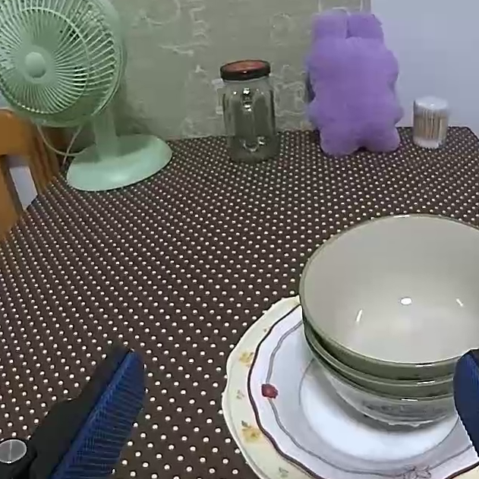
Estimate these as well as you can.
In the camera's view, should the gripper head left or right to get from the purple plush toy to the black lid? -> left
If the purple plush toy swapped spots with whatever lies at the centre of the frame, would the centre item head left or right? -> right
